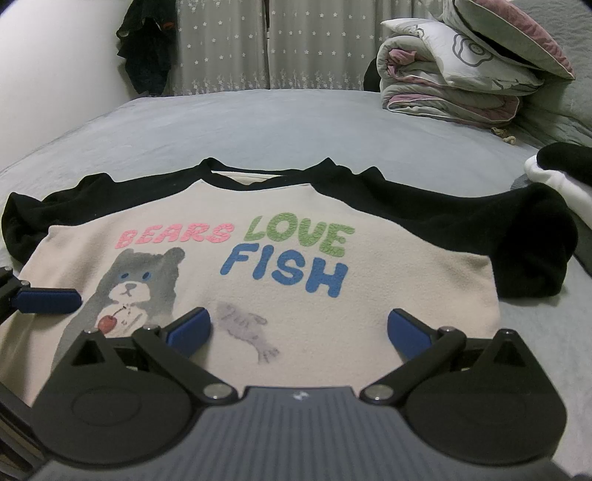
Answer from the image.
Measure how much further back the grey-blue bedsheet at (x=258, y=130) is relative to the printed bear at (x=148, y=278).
Around 0.318 m, I think.
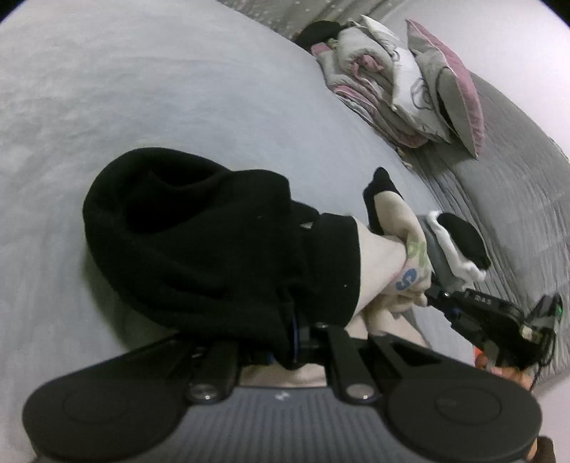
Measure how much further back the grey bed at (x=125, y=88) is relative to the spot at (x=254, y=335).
Around 0.111 m, I think.
